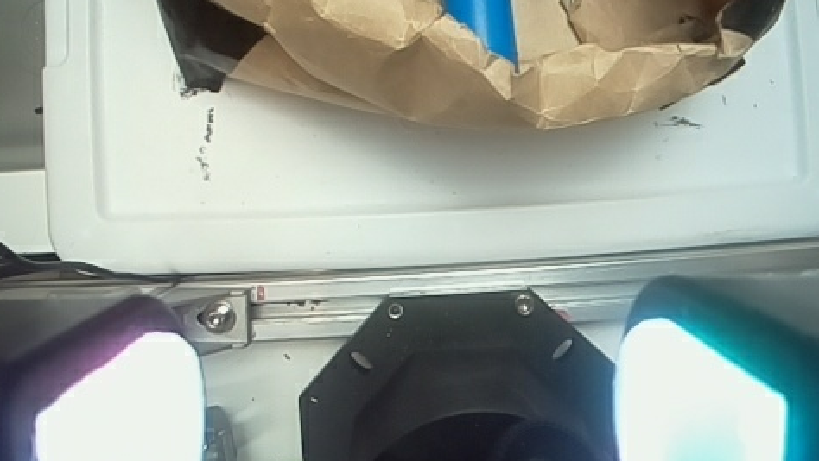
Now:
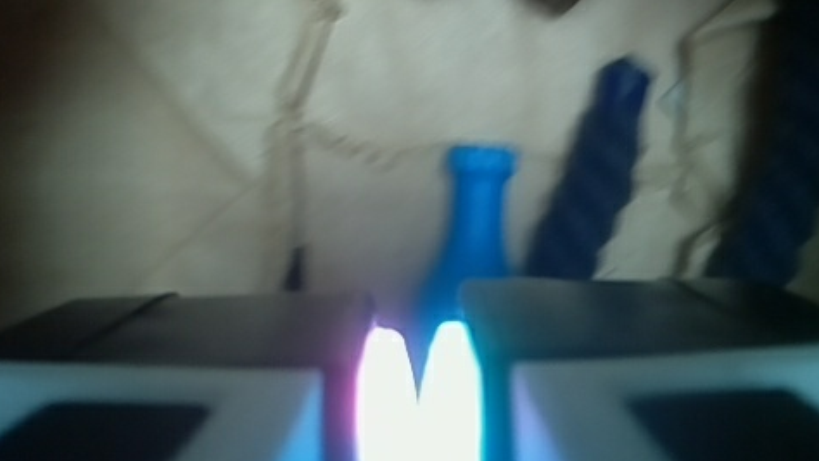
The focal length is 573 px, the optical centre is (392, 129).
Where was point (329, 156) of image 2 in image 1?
out of view
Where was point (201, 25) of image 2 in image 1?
out of view
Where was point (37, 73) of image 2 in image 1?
out of view
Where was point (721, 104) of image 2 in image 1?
out of view
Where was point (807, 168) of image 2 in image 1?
out of view
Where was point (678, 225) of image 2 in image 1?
out of view
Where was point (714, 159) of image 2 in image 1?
out of view
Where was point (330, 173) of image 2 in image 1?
out of view
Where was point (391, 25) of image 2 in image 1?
out of view
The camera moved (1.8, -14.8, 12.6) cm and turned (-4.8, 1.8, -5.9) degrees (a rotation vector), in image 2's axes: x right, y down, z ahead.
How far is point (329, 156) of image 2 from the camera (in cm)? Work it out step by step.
Same point in image 1: out of view, so can't triangulate
Estimated depth ≈ 14.9 cm
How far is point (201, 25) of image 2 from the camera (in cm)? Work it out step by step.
Same point in image 1: out of view, so can't triangulate
Estimated depth ≈ 14.5 cm
